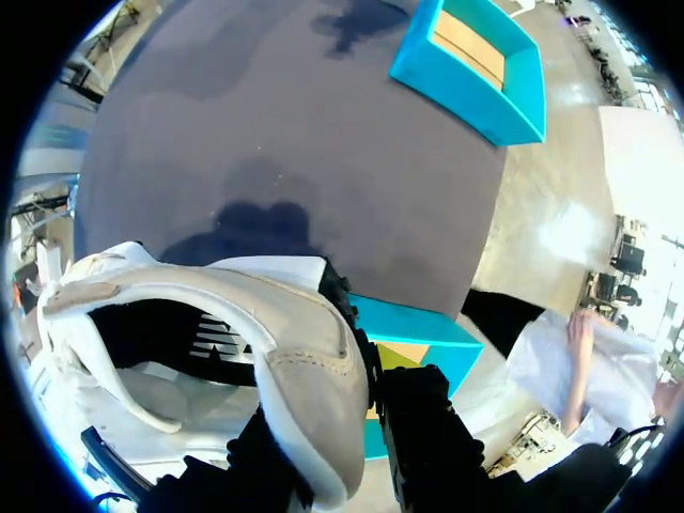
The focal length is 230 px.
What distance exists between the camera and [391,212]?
15.02 inches

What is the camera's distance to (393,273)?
1.361 feet

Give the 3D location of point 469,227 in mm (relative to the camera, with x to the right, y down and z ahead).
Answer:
(241, -77, 437)

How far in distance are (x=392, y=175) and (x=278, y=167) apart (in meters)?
0.191

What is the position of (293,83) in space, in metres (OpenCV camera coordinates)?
(-0.106, -0.296, 0.274)

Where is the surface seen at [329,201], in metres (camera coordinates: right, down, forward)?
(-0.044, -0.098, 0.349)

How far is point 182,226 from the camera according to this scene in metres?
0.289

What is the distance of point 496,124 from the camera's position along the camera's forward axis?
0.318m

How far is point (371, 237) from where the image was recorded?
384mm

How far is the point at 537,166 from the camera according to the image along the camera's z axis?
4.805ft

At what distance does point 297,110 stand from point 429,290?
0.418m

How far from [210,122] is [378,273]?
15.87 inches

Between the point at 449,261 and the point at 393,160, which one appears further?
the point at 449,261

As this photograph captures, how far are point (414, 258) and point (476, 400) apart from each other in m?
2.911

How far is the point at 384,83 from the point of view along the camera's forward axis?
0.310 m

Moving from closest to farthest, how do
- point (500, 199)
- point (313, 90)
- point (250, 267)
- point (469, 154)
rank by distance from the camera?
point (250, 267), point (313, 90), point (469, 154), point (500, 199)

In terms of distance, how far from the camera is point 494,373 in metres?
2.127

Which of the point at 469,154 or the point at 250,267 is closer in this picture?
the point at 250,267

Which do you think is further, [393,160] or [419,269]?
[419,269]

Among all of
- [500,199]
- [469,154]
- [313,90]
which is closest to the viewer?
[313,90]

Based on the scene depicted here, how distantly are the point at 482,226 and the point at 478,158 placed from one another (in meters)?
0.152

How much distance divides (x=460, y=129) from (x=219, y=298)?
0.492 metres

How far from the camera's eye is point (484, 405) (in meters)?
2.382
